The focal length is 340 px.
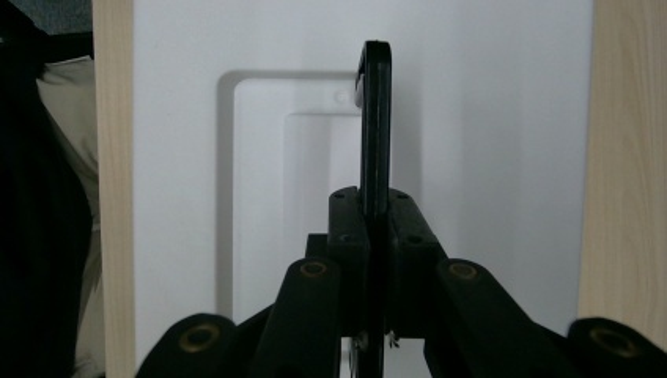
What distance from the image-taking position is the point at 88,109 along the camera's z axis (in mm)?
367

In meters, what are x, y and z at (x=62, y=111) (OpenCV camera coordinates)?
(-0.292, -0.084, 0.366)

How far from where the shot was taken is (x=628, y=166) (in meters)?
0.322

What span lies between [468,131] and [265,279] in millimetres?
109

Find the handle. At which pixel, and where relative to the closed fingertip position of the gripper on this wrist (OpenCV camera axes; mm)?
[375,118], offset (1, -23, -31)

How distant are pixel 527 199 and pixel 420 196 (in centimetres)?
4.2

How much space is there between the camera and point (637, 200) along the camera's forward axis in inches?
12.70

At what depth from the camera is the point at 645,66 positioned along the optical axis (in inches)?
12.57

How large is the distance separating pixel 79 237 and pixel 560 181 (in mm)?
442

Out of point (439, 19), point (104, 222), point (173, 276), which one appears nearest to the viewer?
point (439, 19)

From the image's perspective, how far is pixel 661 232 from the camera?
32.4 cm

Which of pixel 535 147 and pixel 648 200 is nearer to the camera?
pixel 535 147

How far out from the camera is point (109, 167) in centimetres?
30.5

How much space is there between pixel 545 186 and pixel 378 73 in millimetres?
96

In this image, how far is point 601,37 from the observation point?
31.8 centimetres

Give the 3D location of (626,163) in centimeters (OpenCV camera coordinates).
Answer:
(27.8, -2.4, 32.2)

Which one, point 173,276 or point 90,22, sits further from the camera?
point 90,22

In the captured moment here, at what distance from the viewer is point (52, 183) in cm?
35.4
